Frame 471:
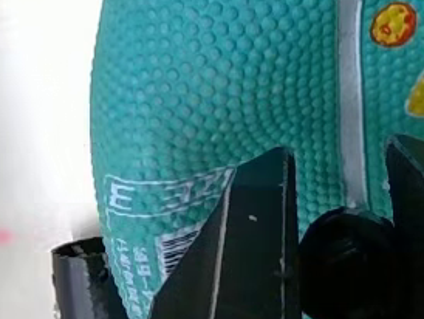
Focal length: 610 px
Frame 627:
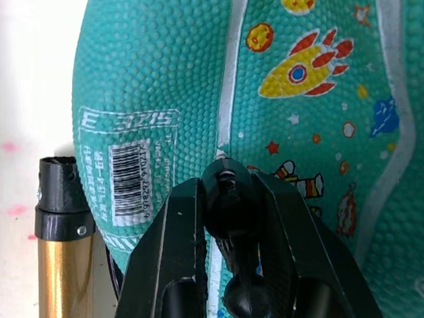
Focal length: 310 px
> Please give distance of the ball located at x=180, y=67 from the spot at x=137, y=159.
Estimated: 0.03 metres.
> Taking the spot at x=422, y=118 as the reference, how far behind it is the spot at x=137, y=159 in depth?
0.03 metres.
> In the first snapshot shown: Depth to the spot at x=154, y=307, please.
Roughly 0.07 metres from the viewpoint.
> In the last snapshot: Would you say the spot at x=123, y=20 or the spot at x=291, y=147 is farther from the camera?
The spot at x=291, y=147 is the more distant one.
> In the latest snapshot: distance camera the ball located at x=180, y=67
Roughly 0.09 metres.
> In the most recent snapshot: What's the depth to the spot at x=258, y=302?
That's 0.08 metres.
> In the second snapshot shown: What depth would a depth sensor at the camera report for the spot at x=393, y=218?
The depth is 0.07 metres.
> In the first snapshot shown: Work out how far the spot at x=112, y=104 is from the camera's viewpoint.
It's roughly 0.12 metres from the lens.
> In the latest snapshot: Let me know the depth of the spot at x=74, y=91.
Close to 0.09 metres.
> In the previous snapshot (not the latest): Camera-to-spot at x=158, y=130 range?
That's 0.11 metres.
